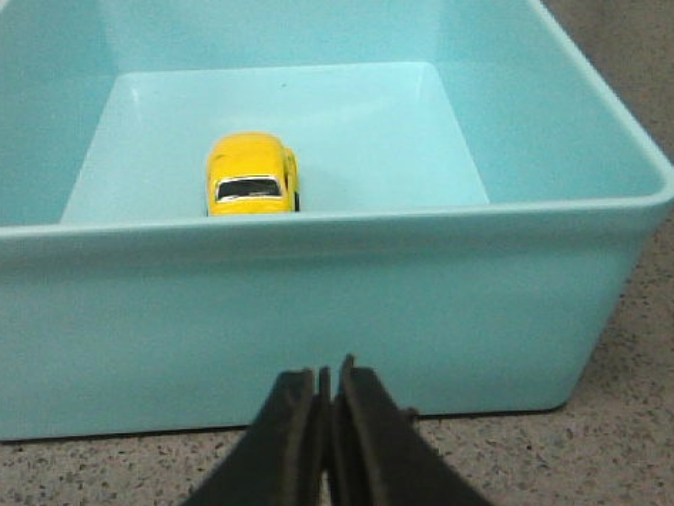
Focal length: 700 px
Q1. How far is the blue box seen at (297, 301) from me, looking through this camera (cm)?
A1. ~20.8 centimeters.

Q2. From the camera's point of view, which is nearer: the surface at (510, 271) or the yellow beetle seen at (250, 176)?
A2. The surface at (510, 271).

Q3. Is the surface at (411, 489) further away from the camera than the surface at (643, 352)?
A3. No.

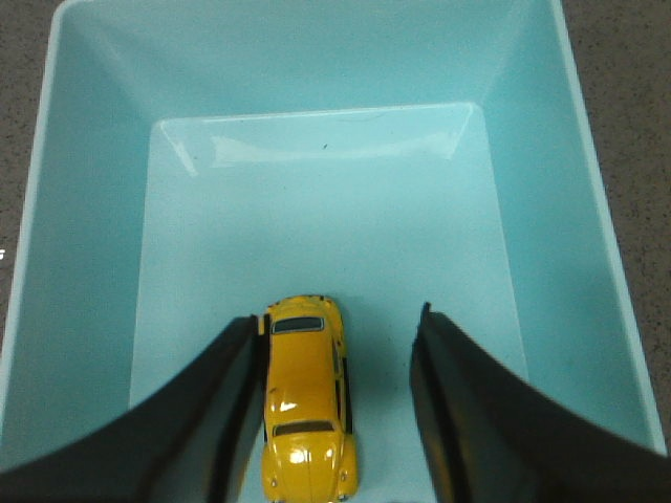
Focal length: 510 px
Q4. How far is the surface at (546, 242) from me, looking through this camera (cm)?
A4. ~25.6 centimeters.

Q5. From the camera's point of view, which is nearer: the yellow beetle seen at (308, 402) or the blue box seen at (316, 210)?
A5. The yellow beetle.

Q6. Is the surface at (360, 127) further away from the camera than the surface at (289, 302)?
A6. Yes.

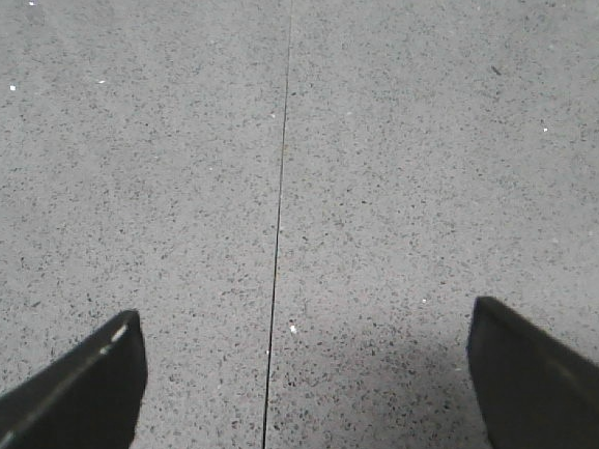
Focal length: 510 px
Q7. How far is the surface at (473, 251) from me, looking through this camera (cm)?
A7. ~34.0 centimeters.

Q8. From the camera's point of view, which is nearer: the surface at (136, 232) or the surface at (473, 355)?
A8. The surface at (473, 355).

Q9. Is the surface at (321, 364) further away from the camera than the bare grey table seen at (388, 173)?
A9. No.

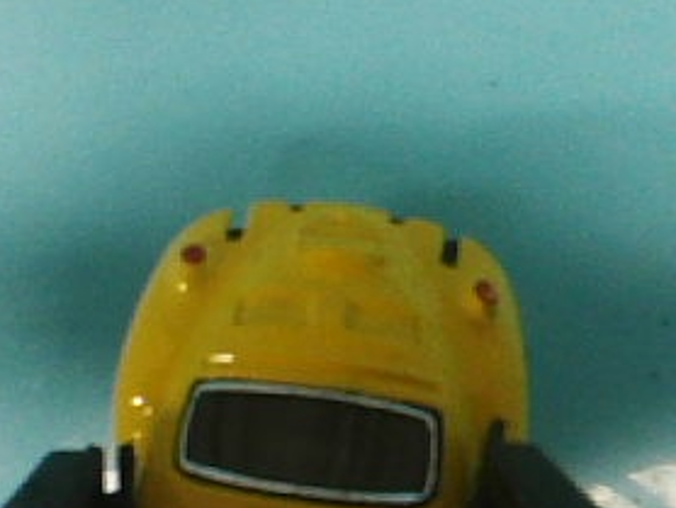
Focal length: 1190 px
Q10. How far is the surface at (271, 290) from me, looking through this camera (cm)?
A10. ~12.2 centimeters.

